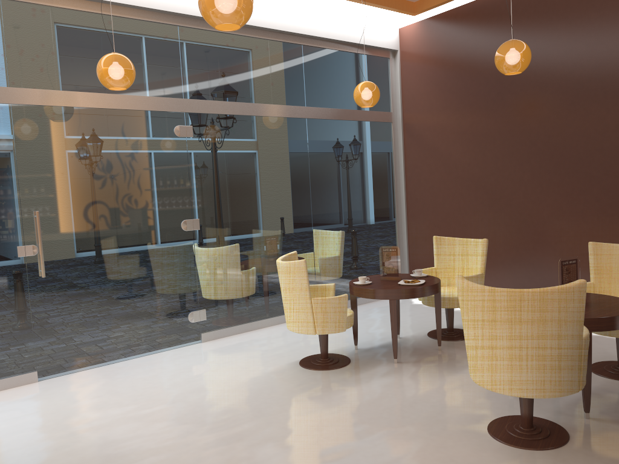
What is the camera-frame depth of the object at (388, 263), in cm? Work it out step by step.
Edges: (389, 246), (390, 280)
Real size across the view ≈ 32.9 cm
Apparent size = √((390 − 389)² + (280 − 246)²) = 34 px
Focal length ≈ 540 px
Distance from the camera = focal length × real size ÷ apparent size = 540 × 32.9 ÷ 34 = 522.5 cm
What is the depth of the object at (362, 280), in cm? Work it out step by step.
Edges: (353, 281), (372, 282)
Real size across the view ≈ 17.9 cm
Apparent size = √((372 − 353)² + (282 − 281)²) = 19 px
Distance from the camera = focal length × real size ÷ apparent size = 540 × 17.9 ÷ 19 = 508.7 cm
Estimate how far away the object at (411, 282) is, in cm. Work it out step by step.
Edges: (398, 282), (424, 282)
Real size across the view ≈ 24.8 cm
Apparent size = 424 − 398 = 26 px
Distance from the camera = focal length × real size ÷ apparent size = 540 × 24.8 ÷ 26 = 515.1 cm
